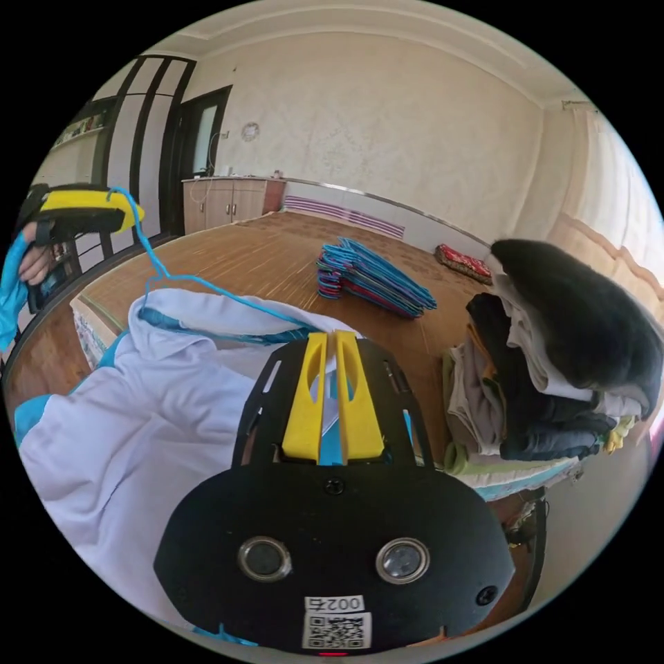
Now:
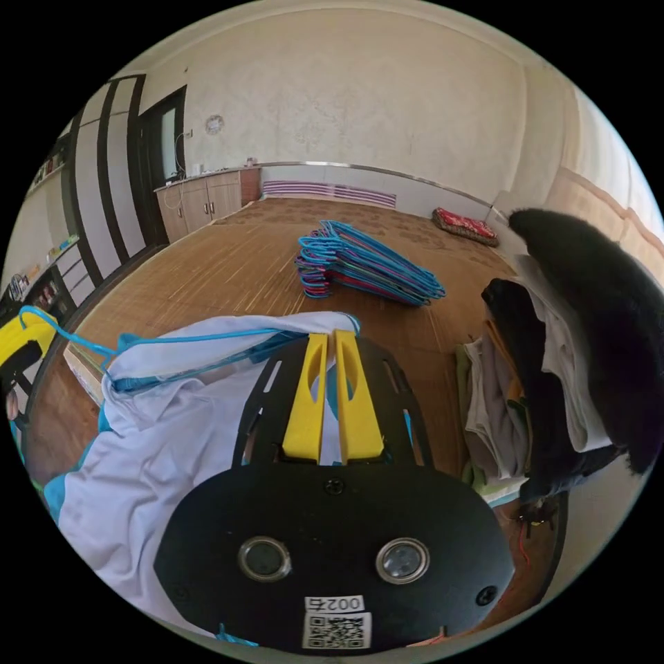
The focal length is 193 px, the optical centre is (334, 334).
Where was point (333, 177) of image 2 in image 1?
[350, 202]
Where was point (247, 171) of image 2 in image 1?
[273, 182]
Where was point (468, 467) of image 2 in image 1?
[451, 447]
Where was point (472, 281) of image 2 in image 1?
[462, 309]
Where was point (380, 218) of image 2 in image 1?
[387, 246]
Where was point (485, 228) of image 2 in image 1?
[483, 267]
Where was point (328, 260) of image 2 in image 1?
[345, 266]
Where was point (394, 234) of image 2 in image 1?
[398, 262]
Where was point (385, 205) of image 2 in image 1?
[393, 236]
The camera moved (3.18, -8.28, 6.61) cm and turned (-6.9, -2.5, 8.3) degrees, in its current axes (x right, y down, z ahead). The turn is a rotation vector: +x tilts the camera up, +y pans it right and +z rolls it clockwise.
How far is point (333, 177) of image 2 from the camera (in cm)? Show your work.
Same point in image 1: (350, 202)
Lens distortion: too large to triangulate
Depth by eye ≈ 150.5 cm
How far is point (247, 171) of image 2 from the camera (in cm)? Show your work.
Same point in image 1: (273, 182)
Lens distortion: too large to triangulate
Depth by eye ≈ 128.7 cm
